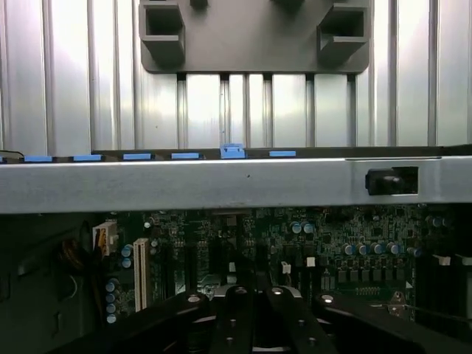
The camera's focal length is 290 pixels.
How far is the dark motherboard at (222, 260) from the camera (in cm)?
25.5
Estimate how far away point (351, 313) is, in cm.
9.2
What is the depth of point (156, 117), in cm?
26.8
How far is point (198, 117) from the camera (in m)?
0.269
